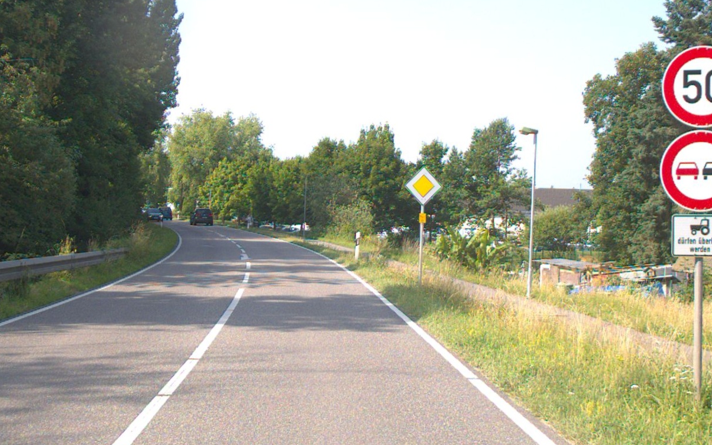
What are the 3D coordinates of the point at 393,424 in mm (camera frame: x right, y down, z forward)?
(298, 1535, 7652)

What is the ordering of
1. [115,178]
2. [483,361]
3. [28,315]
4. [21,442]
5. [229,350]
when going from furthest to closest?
[115,178] > [28,315] > [229,350] > [483,361] > [21,442]

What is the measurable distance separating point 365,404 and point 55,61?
1267 inches

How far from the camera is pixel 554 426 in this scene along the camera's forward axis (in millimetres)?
7564

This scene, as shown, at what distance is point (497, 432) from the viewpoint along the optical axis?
740 centimetres

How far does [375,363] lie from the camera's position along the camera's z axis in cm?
1095

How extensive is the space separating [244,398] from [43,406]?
174cm

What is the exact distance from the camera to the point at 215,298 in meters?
19.4

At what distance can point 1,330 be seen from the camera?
13.1 m

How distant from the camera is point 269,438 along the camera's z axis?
23.3ft

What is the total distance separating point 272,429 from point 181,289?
14901 millimetres

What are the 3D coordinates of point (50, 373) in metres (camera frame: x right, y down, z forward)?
(-3.15, 1.49, 9.73)

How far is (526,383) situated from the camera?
9.17 meters

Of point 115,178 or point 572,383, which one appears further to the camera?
point 115,178

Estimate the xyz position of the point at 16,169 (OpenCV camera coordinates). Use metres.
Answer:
(-10.89, -1.62, 30.12)

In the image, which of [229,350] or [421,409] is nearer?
[421,409]

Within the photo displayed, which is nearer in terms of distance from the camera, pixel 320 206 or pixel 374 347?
pixel 374 347

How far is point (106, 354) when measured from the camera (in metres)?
11.1

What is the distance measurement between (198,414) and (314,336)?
5494 mm

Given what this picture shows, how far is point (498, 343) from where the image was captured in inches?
471

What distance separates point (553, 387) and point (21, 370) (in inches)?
212

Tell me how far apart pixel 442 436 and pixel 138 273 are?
21.6 m

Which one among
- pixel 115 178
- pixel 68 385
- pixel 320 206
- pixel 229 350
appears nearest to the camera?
pixel 68 385
